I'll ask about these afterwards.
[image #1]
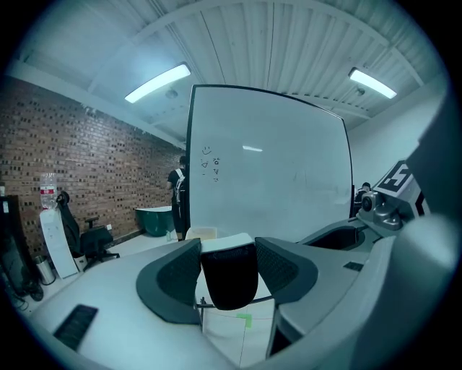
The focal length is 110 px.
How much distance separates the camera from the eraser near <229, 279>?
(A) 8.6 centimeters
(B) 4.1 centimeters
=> (A) 8.6 centimeters
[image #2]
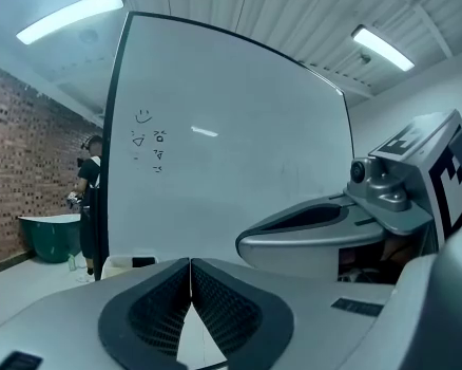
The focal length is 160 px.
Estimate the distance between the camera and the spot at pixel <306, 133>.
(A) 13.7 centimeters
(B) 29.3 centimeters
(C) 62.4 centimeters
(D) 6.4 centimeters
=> (C) 62.4 centimeters
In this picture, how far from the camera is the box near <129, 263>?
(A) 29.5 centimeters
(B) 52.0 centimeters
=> (A) 29.5 centimeters
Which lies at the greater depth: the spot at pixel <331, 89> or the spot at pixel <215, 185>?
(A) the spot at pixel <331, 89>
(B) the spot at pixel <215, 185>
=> (A) the spot at pixel <331, 89>
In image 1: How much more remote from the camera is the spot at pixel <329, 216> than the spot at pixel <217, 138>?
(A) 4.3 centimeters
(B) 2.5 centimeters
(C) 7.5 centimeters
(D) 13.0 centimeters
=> (C) 7.5 centimeters
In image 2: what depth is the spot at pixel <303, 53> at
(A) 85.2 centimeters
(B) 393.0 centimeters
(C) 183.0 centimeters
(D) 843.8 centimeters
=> (C) 183.0 centimeters
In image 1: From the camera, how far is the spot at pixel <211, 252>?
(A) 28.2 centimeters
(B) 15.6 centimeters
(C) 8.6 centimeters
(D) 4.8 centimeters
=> (C) 8.6 centimeters
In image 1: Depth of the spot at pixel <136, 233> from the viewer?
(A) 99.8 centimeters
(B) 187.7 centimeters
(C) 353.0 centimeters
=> (B) 187.7 centimeters
